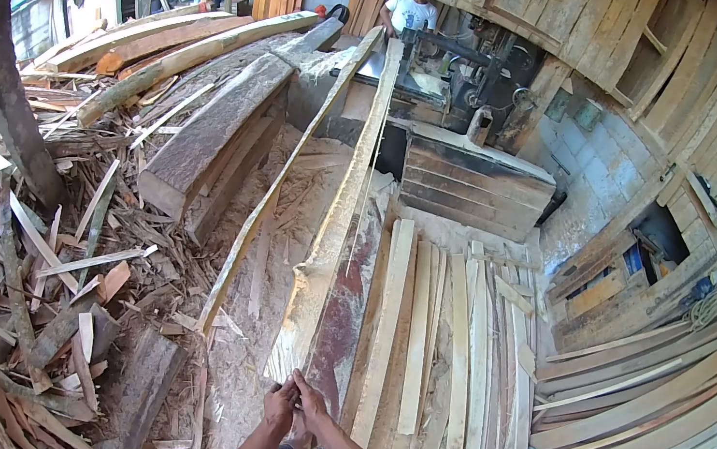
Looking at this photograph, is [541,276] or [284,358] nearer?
[284,358]

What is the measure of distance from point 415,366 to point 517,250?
137.5cm

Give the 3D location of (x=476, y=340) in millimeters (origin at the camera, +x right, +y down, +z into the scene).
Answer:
(743, 710, 1651)

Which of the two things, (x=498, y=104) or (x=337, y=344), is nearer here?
(x=337, y=344)

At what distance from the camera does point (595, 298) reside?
1.45 meters

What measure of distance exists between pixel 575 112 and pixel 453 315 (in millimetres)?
1753

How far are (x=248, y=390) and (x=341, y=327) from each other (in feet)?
1.93

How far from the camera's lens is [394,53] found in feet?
6.94

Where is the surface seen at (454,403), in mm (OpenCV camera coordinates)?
(550, 991, 1384)

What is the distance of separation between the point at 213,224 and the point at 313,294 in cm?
111.0

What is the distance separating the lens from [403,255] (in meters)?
1.86

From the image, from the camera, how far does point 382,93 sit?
4.873 feet

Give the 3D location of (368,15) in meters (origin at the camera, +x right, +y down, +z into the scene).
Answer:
(0.216, -4.332, 4.993)

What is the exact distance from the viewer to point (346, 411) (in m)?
1.25

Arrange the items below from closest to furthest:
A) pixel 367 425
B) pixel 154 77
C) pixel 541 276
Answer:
1. pixel 367 425
2. pixel 154 77
3. pixel 541 276

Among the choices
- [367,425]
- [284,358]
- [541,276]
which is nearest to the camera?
[284,358]

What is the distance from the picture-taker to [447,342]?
66.52 inches

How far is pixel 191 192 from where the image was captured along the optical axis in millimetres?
1086

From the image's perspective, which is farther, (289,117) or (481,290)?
(289,117)

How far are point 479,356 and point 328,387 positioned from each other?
0.94m

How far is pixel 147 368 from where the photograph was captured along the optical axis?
94.3 cm

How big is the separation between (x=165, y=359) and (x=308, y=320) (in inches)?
35.10

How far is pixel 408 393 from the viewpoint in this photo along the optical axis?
4.629 ft
